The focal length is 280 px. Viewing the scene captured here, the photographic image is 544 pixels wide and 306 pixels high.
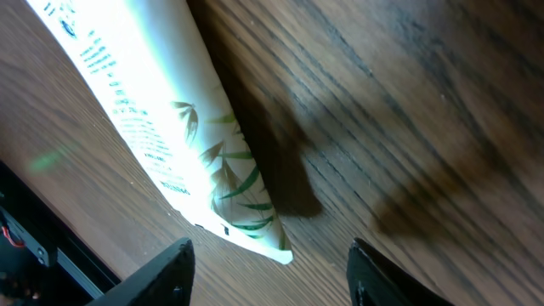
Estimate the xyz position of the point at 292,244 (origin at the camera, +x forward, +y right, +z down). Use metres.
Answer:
(0.124, 0.011, 0.042)

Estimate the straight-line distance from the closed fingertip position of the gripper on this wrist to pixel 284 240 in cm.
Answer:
1.0

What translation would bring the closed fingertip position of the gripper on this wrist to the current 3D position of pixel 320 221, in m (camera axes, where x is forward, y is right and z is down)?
(0.014, 0.020, -0.007)

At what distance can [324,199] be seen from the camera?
0.335ft

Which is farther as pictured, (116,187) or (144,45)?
(116,187)

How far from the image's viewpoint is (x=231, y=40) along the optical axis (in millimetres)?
89

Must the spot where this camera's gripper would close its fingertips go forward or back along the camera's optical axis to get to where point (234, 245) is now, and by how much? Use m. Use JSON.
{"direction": "forward", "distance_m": 0.055}

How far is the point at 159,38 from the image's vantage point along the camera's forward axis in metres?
0.072

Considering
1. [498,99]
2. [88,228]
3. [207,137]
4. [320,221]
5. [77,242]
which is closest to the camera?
[498,99]

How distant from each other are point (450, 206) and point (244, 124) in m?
0.072

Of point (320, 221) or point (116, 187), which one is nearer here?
point (320, 221)

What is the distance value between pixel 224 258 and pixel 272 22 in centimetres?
13.3

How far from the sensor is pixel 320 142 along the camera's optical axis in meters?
0.091

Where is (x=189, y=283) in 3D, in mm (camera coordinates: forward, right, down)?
(92, -27, 44)

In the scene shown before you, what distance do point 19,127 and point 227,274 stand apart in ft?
0.713

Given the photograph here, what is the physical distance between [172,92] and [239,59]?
0.026 m

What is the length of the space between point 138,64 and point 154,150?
32 millimetres

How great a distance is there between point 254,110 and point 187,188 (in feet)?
0.118

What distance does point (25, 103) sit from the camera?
0.651 feet

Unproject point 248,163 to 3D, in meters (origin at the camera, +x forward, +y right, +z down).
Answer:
(0.091, -0.007, 0.004)

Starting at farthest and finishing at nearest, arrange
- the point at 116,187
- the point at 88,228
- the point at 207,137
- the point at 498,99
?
the point at 88,228
the point at 116,187
the point at 207,137
the point at 498,99

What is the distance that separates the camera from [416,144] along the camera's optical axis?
76 mm

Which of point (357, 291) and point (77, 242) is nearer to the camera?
point (357, 291)

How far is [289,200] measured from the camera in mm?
111

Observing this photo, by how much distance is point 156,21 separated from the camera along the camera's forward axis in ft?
0.233

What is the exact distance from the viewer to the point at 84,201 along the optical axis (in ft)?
0.789

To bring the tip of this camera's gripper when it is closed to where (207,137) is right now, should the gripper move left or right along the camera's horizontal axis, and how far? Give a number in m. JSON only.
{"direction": "left", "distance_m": 0.018}
